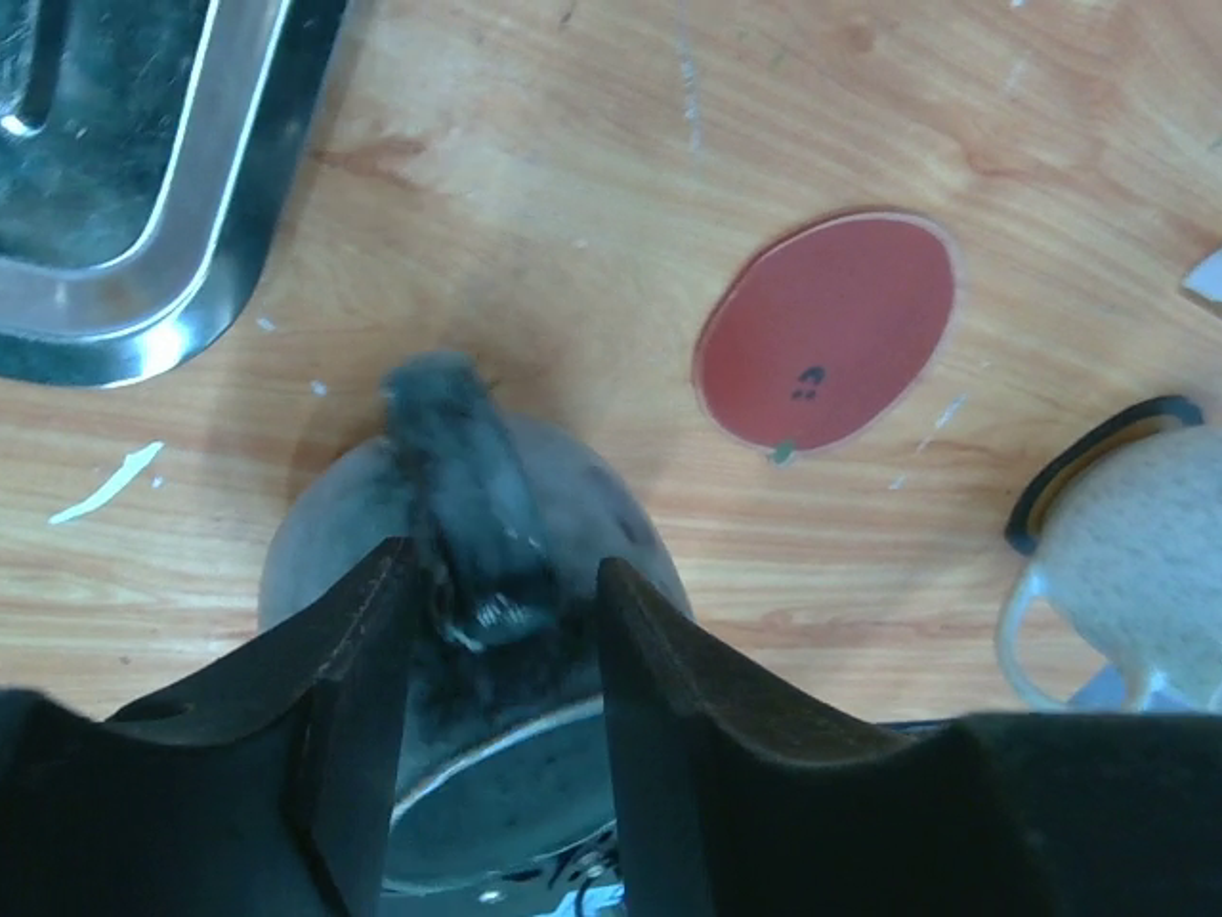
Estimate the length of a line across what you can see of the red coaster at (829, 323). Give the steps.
Real span: about 7.7 cm
Edge pixels: (739, 436), (914, 217)
Span in the image = sqrt((914 - 739)^2 + (436 - 217)^2) = 280 px
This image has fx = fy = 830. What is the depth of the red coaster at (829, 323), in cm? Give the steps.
Distance from the camera = focal length * real span / span in the image = 830 * 7.7 / 280 = 22.8 cm
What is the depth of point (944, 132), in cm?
20.7
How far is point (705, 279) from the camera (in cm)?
21.3
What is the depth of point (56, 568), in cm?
20.6
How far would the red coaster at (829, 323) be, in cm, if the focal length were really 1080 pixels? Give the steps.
Distance from the camera = focal length * real span / span in the image = 1080 * 7.7 / 280 = 29.7 cm
